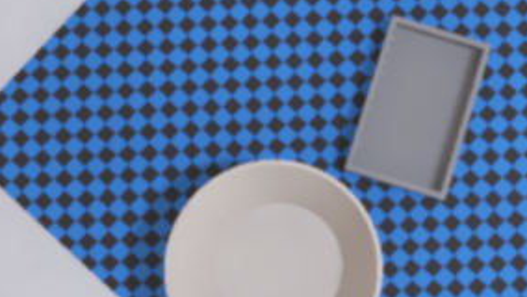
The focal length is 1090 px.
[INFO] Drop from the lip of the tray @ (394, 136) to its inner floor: 0.014 m
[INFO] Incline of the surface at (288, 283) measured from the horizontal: 0°
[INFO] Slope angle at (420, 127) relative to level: 0°
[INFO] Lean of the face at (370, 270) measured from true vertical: 26°
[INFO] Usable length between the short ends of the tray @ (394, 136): 0.086 m
